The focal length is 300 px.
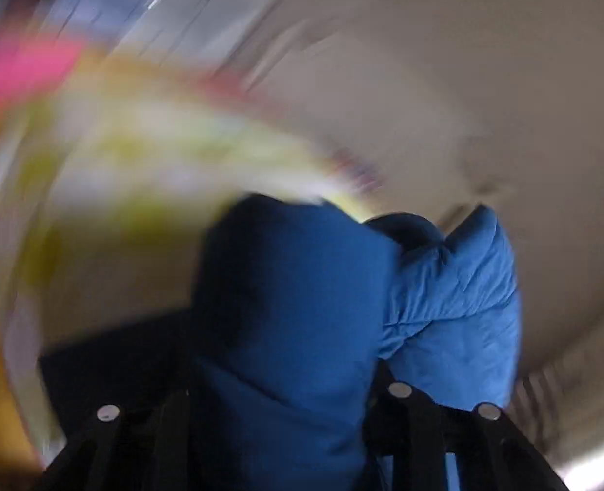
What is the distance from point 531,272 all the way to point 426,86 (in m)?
0.889

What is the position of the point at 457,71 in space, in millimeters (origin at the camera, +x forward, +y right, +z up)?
(1041, 685, 781)

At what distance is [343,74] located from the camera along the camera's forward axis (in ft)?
4.277

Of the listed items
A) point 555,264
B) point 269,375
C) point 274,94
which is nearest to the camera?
point 269,375

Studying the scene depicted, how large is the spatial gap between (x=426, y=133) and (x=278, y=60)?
0.968 meters

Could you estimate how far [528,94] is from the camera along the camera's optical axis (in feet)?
2.885

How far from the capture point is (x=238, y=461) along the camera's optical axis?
61 mm

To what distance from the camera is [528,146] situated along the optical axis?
0.917 m

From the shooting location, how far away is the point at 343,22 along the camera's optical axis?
131.6 cm

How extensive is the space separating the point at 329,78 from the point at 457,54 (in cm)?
64.7

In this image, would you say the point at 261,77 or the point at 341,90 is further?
the point at 261,77

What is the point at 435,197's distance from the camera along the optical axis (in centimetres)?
113.7

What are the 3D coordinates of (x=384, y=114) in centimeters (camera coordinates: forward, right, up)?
(121.7, 36.7, 58.6)

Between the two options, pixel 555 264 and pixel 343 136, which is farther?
pixel 343 136

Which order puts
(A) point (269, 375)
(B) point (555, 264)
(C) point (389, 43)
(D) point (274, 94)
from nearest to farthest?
(A) point (269, 375) → (B) point (555, 264) → (C) point (389, 43) → (D) point (274, 94)

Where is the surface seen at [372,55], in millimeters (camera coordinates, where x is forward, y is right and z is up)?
(1205, 336, 908)

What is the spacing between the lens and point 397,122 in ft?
3.901

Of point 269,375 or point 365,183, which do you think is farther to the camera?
point 365,183

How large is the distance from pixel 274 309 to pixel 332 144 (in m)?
1.189

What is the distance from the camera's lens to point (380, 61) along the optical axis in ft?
3.900

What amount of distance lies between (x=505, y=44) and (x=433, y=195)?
83.8cm

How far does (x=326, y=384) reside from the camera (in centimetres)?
7.5

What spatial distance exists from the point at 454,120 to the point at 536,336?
3.180 ft
